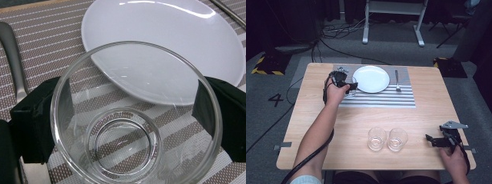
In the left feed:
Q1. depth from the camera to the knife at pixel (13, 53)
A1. About 7.2 inches

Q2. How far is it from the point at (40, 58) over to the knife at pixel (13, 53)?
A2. About 1.1 inches

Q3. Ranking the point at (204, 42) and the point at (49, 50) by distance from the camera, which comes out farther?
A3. The point at (204, 42)

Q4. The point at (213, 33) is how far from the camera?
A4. About 9.3 inches

